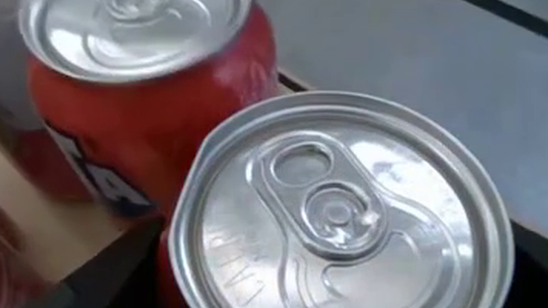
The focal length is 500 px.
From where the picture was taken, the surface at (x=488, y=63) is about 142.6 centimeters away.
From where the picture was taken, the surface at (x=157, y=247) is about 9.1 centimeters away.
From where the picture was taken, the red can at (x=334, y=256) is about 7.9 centimeters away.
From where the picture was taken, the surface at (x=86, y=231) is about 22.2 centimeters away.
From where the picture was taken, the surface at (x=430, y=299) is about 7.6 centimeters away.
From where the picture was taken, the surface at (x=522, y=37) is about 148.0 centimeters away.
